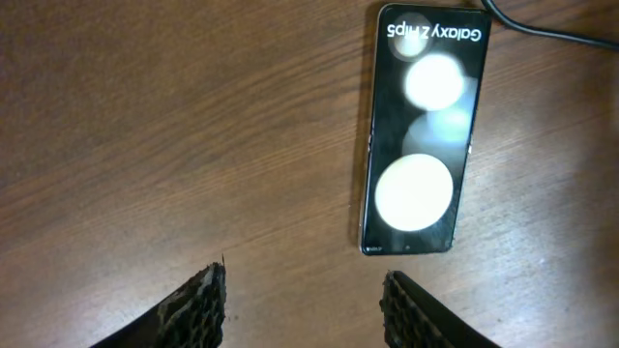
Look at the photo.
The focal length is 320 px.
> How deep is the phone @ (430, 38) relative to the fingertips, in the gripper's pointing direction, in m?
Approximately 0.138 metres.
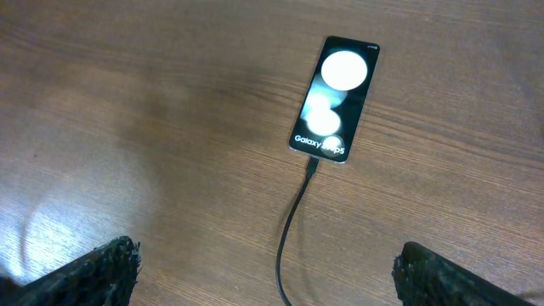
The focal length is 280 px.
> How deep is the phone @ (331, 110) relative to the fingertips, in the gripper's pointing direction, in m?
Approximately 0.259 metres.
